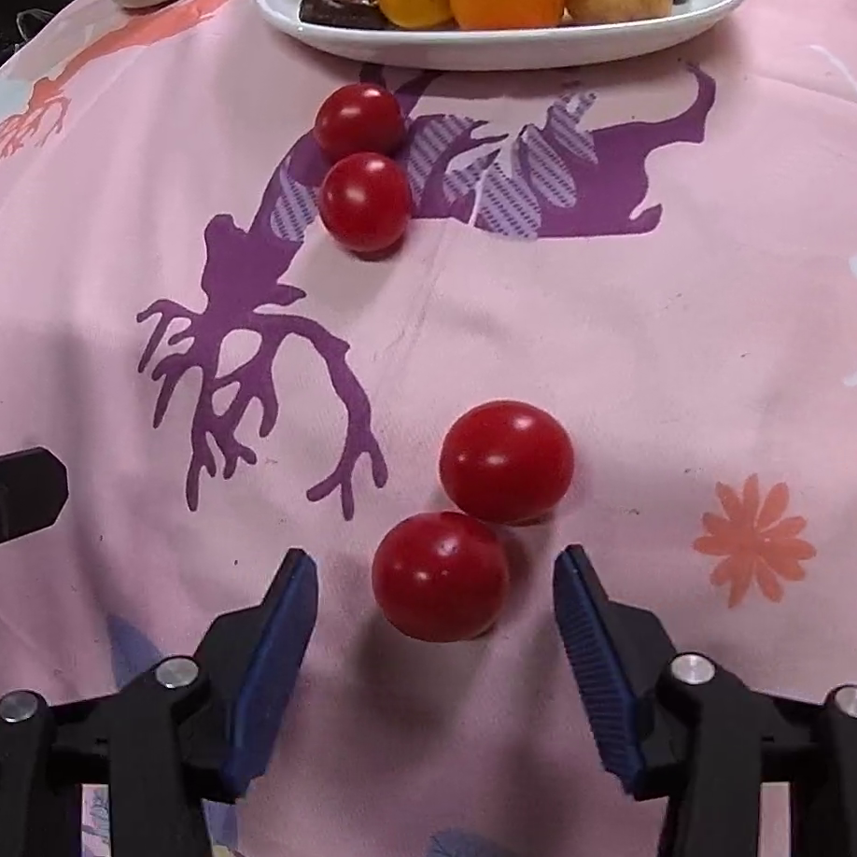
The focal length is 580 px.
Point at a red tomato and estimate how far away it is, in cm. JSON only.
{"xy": [442, 566], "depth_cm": 11.2}
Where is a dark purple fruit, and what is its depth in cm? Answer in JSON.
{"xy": [338, 1], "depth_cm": 20.7}
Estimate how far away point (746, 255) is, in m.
0.158
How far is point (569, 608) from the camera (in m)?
0.105
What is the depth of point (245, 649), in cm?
8.2
